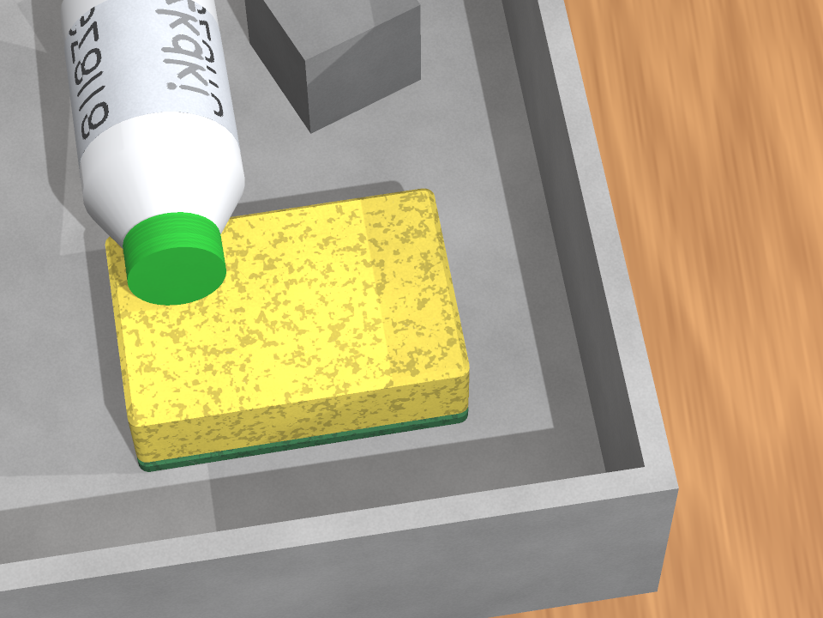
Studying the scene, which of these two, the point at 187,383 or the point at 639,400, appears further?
the point at 187,383

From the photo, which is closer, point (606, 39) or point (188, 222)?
point (188, 222)

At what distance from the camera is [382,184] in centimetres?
82.1

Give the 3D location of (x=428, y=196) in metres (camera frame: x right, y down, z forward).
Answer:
(0.005, -0.035, 0.777)

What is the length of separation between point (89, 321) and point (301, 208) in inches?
3.17

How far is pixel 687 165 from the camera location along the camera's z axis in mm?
827

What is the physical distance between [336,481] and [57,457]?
0.088 meters

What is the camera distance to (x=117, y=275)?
764 millimetres

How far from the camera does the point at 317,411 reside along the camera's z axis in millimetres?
753

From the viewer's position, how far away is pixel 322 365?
2.456 ft

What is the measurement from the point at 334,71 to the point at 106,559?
20.4 centimetres

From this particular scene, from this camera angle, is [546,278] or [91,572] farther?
[546,278]

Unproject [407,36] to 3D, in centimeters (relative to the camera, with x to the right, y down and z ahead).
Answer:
(-0.1, -9.0, 81.5)

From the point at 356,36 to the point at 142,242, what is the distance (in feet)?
0.365

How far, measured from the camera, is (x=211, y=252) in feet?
2.417

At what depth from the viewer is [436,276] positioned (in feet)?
2.504

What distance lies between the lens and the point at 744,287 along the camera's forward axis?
2.639 feet
